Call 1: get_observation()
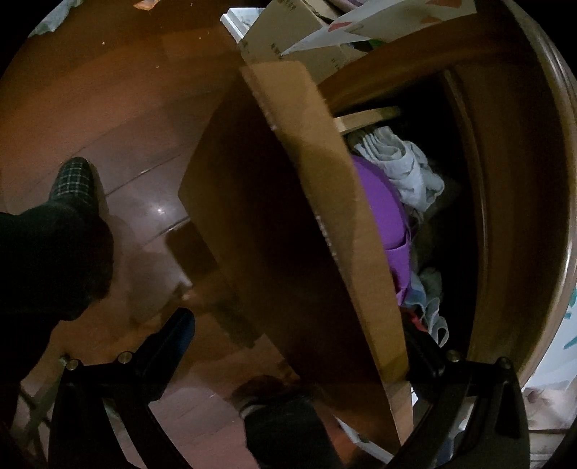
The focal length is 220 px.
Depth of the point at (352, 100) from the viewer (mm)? The camera is 148 mm from the point at (352, 100).
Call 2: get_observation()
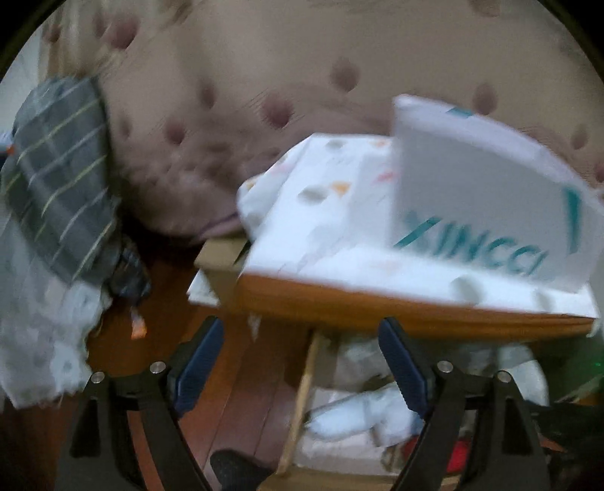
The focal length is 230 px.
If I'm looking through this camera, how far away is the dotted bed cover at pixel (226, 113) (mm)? Approximately 413 mm.
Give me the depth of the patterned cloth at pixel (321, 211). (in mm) 242 mm from the camera.
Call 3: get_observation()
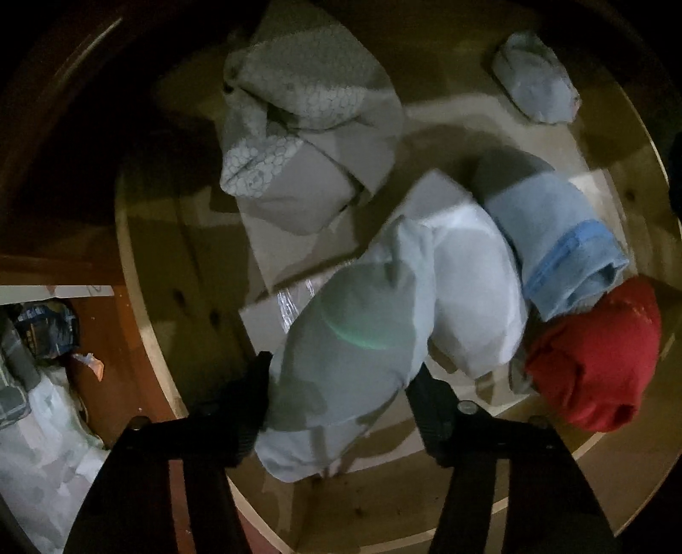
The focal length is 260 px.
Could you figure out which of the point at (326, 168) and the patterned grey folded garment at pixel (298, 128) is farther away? That would be the point at (326, 168).
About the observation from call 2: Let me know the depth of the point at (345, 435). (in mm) Maybe 222 mm.
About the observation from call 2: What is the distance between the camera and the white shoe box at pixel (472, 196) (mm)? Somewhere near 134 mm.
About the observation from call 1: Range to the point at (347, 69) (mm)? Maybe 129 mm.
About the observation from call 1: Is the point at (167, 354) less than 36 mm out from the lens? no
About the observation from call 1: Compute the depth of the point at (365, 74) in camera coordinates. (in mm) It's about 122 mm away.
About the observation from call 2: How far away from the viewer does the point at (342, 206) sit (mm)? I'd say 246 mm.
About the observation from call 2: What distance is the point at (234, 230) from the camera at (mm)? Roughly 604 mm from the viewpoint.
